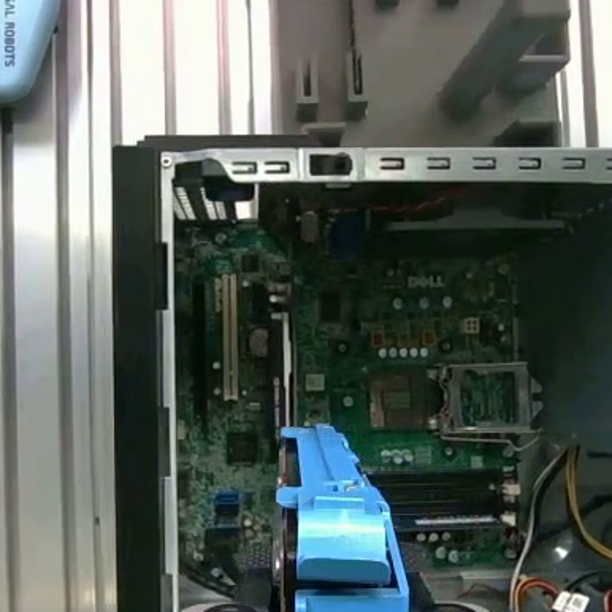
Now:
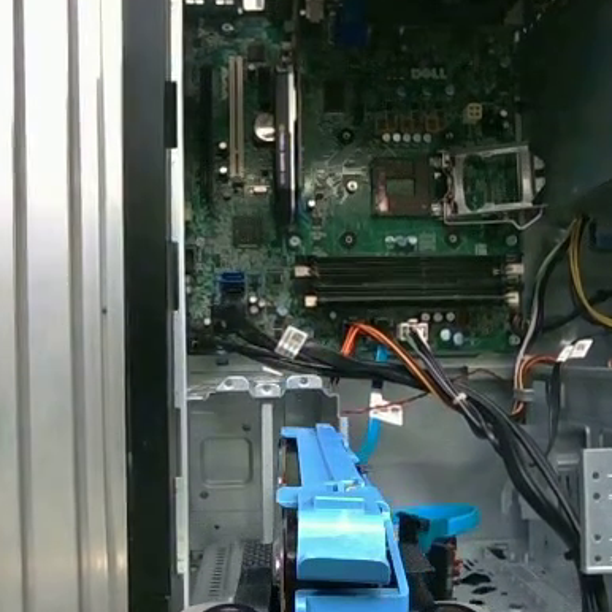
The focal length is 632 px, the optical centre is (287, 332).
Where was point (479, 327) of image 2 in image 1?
[475, 540]
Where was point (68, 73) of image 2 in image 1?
[59, 277]
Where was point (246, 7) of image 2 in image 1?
[240, 217]
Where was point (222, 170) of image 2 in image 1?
[216, 389]
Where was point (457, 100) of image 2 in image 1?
[455, 309]
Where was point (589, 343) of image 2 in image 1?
[585, 599]
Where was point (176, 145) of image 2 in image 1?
[169, 473]
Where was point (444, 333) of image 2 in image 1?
[439, 551]
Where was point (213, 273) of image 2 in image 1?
[207, 491]
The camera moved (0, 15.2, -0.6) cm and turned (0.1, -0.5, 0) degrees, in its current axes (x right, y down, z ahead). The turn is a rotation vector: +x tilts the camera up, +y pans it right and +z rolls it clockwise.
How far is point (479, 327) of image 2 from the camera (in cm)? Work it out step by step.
Same point in image 1: (475, 540)
Lens distortion: small
Corrected for the turn = (475, 540) rotated by (-0.1, 0.5, 0) degrees = (481, 542)
Disparity in y = 542 − 327 = 215 px
Pixels from centre = 542 − 332 = 210 px
Depth = (focal length × move down − pixels from centre × move ahead) ÷ disparity = (632 × 15.2 − 210 × (-0.6)) ÷ 215 = (9606.4 − (-126)) ÷ 215 = 9732.4 ÷ 215 = 45.3 cm
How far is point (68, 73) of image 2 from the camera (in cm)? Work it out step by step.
Same point in image 1: (59, 277)
Lens distortion: small
Corrected for the turn = (59, 277) rotated by (-0.1, 0.5, 0) degrees = (65, 278)
Disparity in y = 278 − 73 = 205 px
Pixels from centre = 278 − 332 = -54 px
Depth = (focal length × move down − pixels from centre × move ahead) ÷ disparity = (632 × 15.2 − (-54) × (-0.6)) ÷ 205 = (9606.4 − 32.4) ÷ 205 = 9574 ÷ 205 = 46.7 cm
